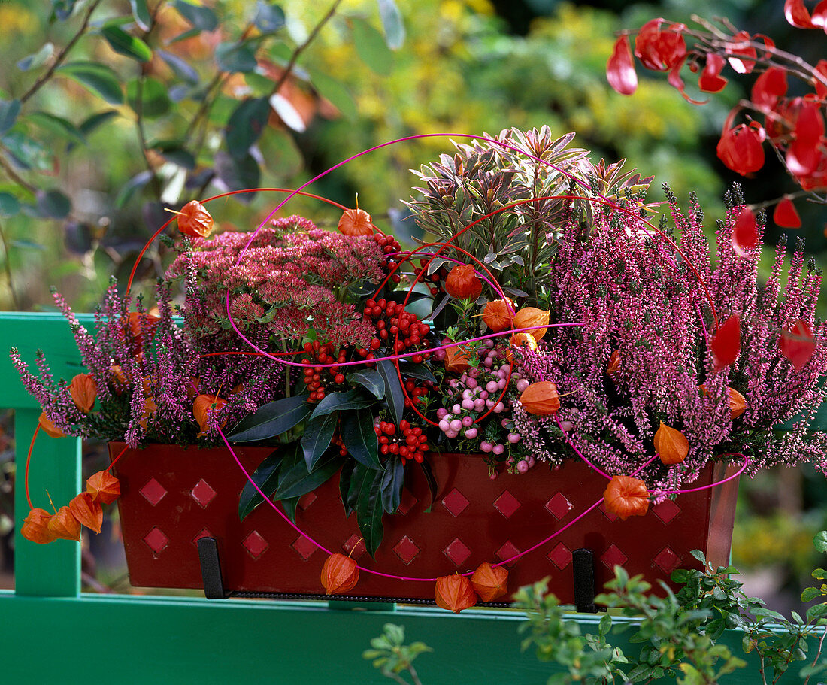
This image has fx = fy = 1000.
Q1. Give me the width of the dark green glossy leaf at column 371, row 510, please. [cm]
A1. The width across the dark green glossy leaf at column 371, row 510 works out to 2.7 centimeters.

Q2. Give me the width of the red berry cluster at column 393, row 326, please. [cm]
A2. The width across the red berry cluster at column 393, row 326 works out to 5.7 centimeters.

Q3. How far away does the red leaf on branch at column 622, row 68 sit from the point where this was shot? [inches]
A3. The estimated depth of the red leaf on branch at column 622, row 68 from the camera is 32.8 inches.

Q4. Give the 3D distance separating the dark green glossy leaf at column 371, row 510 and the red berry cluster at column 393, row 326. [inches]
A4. Going straight from the dark green glossy leaf at column 371, row 510 to the red berry cluster at column 393, row 326 covers 7.0 inches.

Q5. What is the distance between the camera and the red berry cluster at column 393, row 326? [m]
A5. The estimated depth of the red berry cluster at column 393, row 326 from the camera is 0.974 meters.

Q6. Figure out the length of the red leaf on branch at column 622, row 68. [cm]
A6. The object referred to as the red leaf on branch at column 622, row 68 is roughly 4.8 centimeters long.

